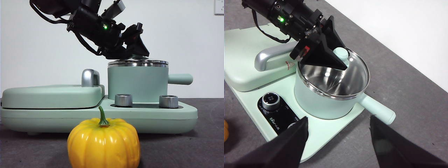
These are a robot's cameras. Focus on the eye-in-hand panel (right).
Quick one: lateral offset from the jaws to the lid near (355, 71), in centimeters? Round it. The horizontal offset in the image from the tool tip to the lid near (355, 71) is 4 centimeters to the right.
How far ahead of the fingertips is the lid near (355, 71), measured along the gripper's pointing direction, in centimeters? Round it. Looking down the gripper's axis, the fingertips are behind the lid near (355, 71) by 25 centimeters.
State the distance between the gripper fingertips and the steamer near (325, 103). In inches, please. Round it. Measured at the fingertips, my distance to the steamer near (325, 103) is 7 inches.
